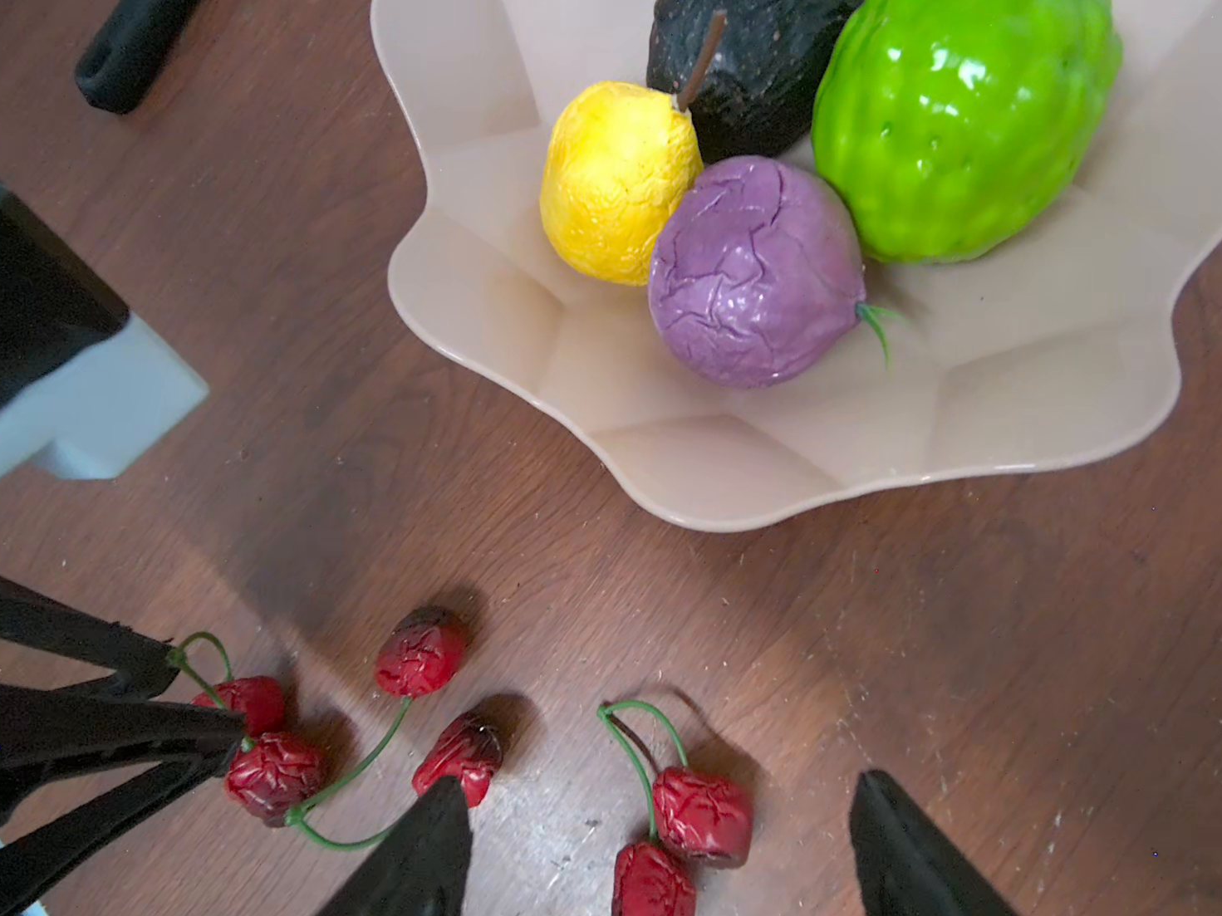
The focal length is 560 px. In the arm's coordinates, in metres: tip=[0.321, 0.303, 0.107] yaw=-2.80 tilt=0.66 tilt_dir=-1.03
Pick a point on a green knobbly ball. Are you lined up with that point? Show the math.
Green knobbly ball: pixel (961, 101)
Where the gripper would land if lowered vertically: (700, 699)
Error right in the image ≈ 0.070 m
Error up in the image ≈ 0.140 m
Image right, in the arm's axes = (cos(yaw), sin(yaw)) = (cos(-2.80), sin(-2.80)) = (-0.942, -0.335)
Image up, in the arm's axes = (-sin(yaw), cos(yaw)) = (0.335, -0.942)
Move = error right × image right + error up × image up = 0.070 × (-0.942, -0.335) + 0.140 × (0.335, -0.942) = (-0.019, -0.155) m
Target = tip + move = (0.321, 0.303) + (-0.019, -0.155) = (0.302, 0.148) m
Distance to move = √((-0.019)² + (-0.155)²) = 0.156 m
Lined up (within 0.02 m)? 0.156 ≥ 0.02, so no
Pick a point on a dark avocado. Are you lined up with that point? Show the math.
Dark avocado: pixel (756, 98)
Where the gripper would land if lowered vertically: (700, 699)
Error right in the image ≈ 0.024 m
Error up in the image ≈ 0.172 m
Image right, in the arm's axes = (cos(yaw), sin(yaw)) = (cos(-2.80), sin(-2.80)) = (-0.942, -0.335)
Image up, in the arm's axes = (-sin(yaw), cos(yaw)) = (0.335, -0.942)
Move = error right × image right + error up × image up = 0.024 × (-0.942, -0.335) + 0.172 × (0.335, -0.942) = (0.035, -0.170) m
Target = tip + move = (0.321, 0.303) + (0.035, -0.170) = (0.356, 0.133) m
Distance to move = √(0.035² + (-0.170)²) = 0.174 m
Lined up (within 0.02 m)? 0.174 ≥ 0.02, so no
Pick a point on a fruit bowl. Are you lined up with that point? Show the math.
Fruit bowl: pixel (1033, 375)
Where the gripper would land if lowered vertically: (700, 699)
Error right in the image ≈ 0.092 m
Error up in the image ≈ 0.086 m
Image right, in the arm's axes = (cos(yaw), sin(yaw)) = (cos(-2.80), sin(-2.80)) = (-0.942, -0.335)
Image up, in the arm's axes = (-sin(yaw), cos(yaw)) = (0.335, -0.942)
Move = error right × image right + error up × image up = 0.092 × (-0.942, -0.335) + 0.086 × (0.335, -0.942) = (-0.058, -0.112) m
Target = tip + move = (0.321, 0.303) + (-0.058, -0.112) = (0.263, 0.191) m
Distance to move = √((-0.058)² + (-0.112)²) = 0.126 m
Lined up (within 0.02 m)? 0.126 ≥ 0.02, so no
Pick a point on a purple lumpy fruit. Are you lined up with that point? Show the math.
Purple lumpy fruit: pixel (756, 275)
Where the gripper would land if lowered vertically: (700, 699)
Error right in the image ≈ 0.021 m
Error up in the image ≈ 0.106 m
Image right, in the arm's axes = (cos(yaw), sin(yaw)) = (cos(-2.80), sin(-2.80)) = (-0.942, -0.335)
Image up, in the arm's axes = (-sin(yaw), cos(yaw)) = (0.335, -0.942)
Move = error right × image right + error up × image up = 0.021 × (-0.942, -0.335) + 0.106 × (0.335, -0.942) = (0.016, -0.107) m
Target = tip + move = (0.321, 0.303) + (0.016, -0.107) = (0.337, 0.196) m
Distance to move = √(0.016² + (-0.107)²) = 0.108 m
Lined up (within 0.02 m)? 0.108 ≥ 0.02, so no
